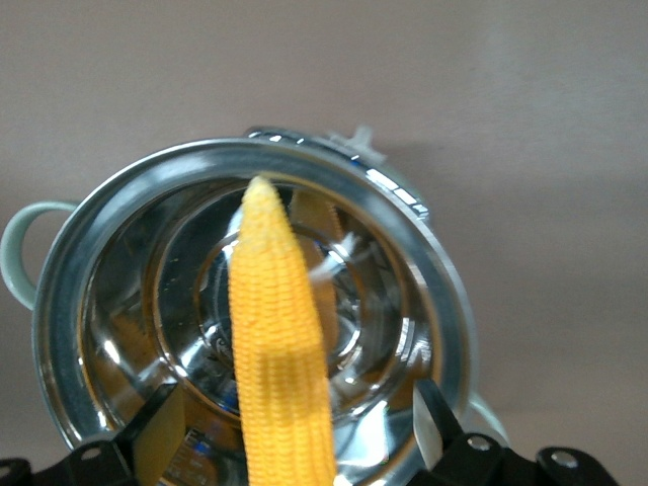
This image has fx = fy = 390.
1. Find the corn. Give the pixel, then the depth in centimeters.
[274, 305], 18.5 centimetres
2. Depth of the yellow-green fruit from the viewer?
yellow-green fruit not visible
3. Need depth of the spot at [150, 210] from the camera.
20.7 centimetres
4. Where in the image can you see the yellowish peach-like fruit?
no yellowish peach-like fruit in this image
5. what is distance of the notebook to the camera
can't see any notebook
